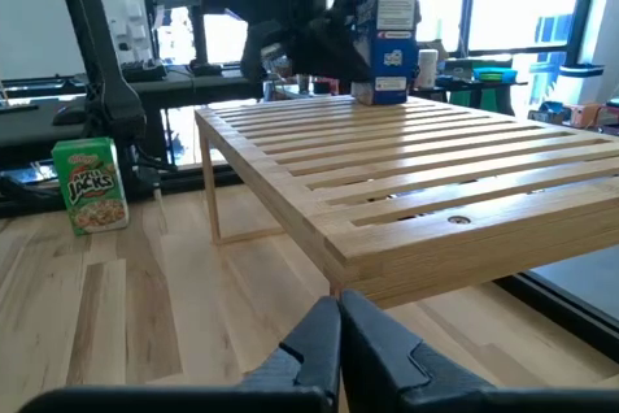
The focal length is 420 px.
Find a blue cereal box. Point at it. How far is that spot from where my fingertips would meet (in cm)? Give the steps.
Where the fingertips would meet: at (340, 304), depth ≈ 10.9 cm
Blue cereal box: at (391, 59), depth ≈ 42.5 cm
Ahead = object depth − fingertip depth = 42.5 − 10.9 = 31.6 cm
Right of the fingertips ≈ 8.2 cm
Down from the fingertips ≈ -19.5 cm
Total distance = √(ahead² + right² + down²) = √(31.6² + 8.2² + (-19.5)²) = 38.0 cm
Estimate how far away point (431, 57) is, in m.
2.515
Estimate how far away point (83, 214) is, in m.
0.576
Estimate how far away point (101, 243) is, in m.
0.559
